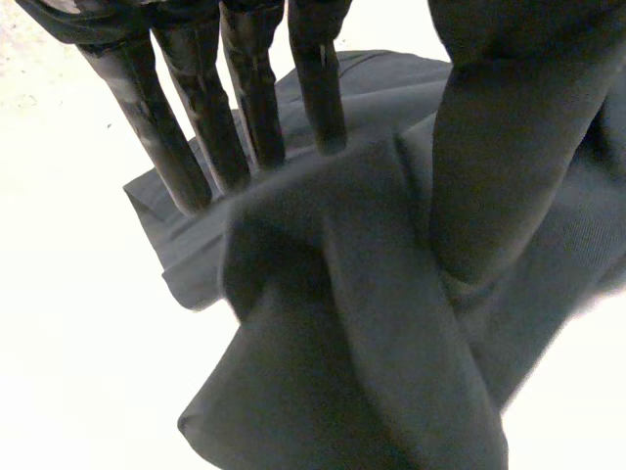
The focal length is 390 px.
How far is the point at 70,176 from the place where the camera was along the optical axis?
0.585m

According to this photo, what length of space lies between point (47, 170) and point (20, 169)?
0.109 feet

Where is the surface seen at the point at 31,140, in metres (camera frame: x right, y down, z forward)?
(-0.407, -0.141, 0.548)

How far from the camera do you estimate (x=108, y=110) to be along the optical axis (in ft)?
1.884

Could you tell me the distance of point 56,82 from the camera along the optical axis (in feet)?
1.764

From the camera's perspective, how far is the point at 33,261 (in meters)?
0.464

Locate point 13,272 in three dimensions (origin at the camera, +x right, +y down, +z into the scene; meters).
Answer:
(-0.360, 0.041, 0.455)

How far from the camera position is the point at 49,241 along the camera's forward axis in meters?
0.524

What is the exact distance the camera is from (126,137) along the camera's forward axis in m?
0.597

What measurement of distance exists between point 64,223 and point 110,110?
0.611 feet

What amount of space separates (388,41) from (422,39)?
3.07 inches

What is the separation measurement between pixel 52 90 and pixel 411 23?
0.622 meters

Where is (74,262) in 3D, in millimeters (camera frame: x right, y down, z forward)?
(-258, 27, 412)

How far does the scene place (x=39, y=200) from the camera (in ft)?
1.896

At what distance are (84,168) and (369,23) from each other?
547 millimetres

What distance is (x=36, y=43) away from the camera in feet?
1.688

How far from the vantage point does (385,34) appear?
716 millimetres
